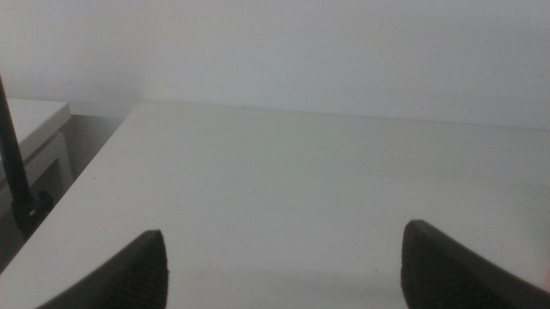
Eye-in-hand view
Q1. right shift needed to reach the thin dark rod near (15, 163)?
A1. No.

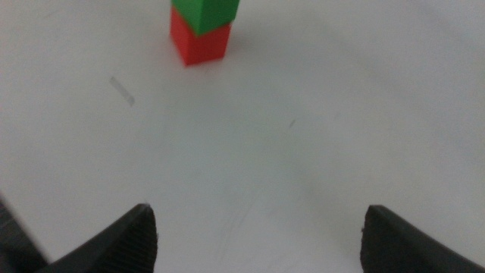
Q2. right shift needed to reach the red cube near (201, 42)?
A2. No.

